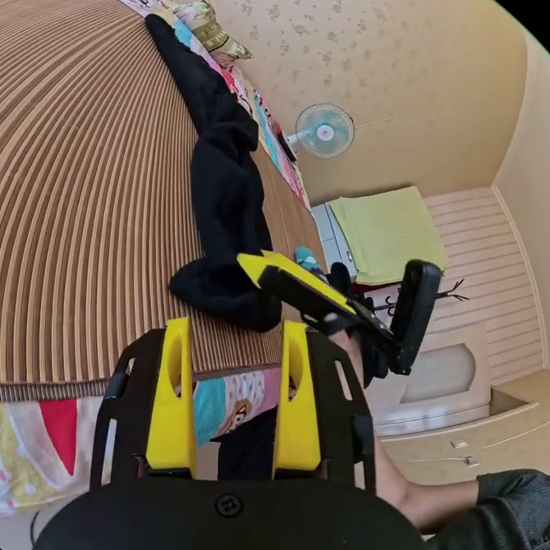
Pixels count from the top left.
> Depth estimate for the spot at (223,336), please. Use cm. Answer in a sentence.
Relative to the camera, the spot at (223,336) sits at a depth of 32.3 cm.
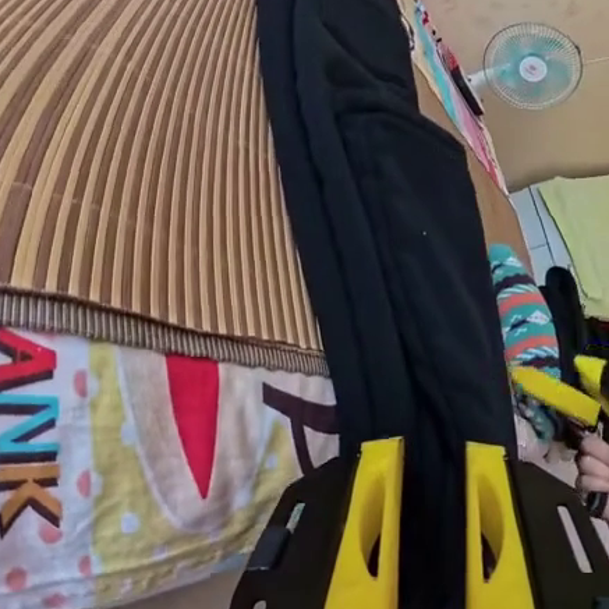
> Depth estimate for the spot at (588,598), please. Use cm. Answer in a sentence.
Relative to the camera, the spot at (588,598) sits at a depth of 4.6 cm.
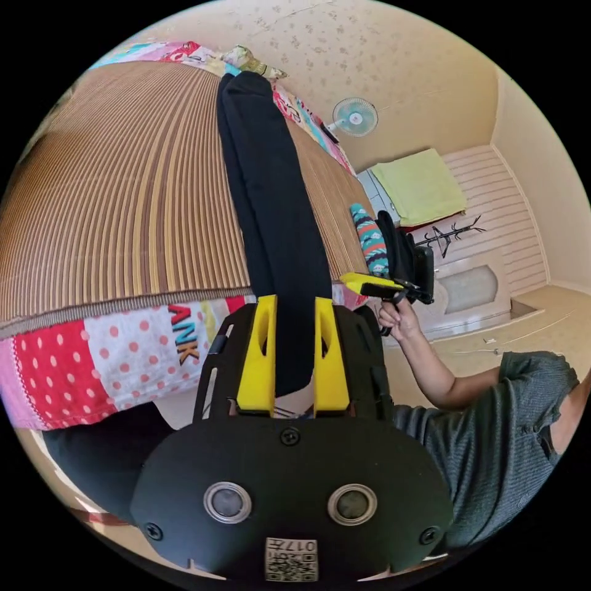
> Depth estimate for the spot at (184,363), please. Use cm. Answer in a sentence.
Relative to the camera, the spot at (184,363) sits at a depth of 17.6 cm.
